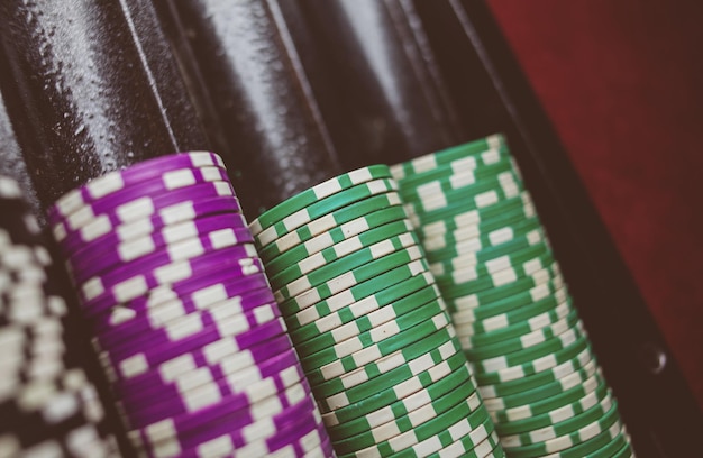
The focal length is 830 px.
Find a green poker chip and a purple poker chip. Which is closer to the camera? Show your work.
Green poker chip: at (401, 406), depth ≈ 19.1 cm
Purple poker chip: at (145, 223), depth ≈ 17.1 cm
Depths: 17.1 < 19.1
Closer to the camera: purple poker chip
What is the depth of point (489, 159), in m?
0.226
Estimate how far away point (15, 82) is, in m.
0.210
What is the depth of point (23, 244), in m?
0.156
